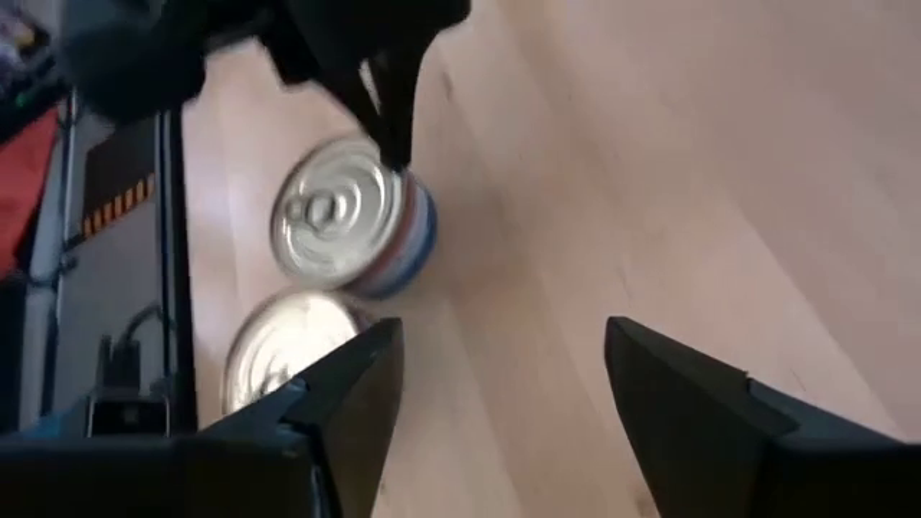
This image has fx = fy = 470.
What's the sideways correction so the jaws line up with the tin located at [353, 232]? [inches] 2.5 in left
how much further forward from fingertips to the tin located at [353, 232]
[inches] about 5.1 in
